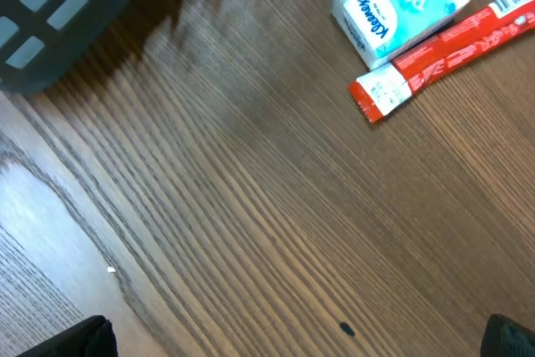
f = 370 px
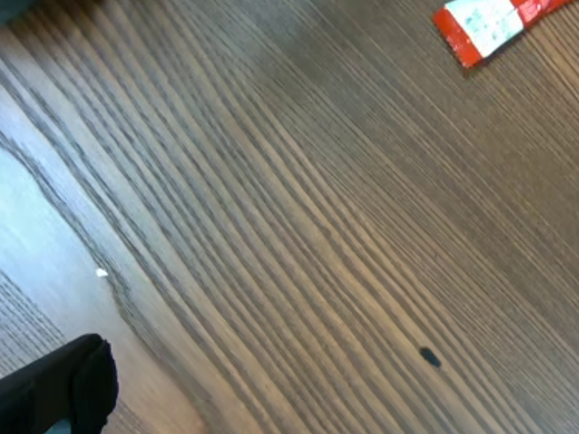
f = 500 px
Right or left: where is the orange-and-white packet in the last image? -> right
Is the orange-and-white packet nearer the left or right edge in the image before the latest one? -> right
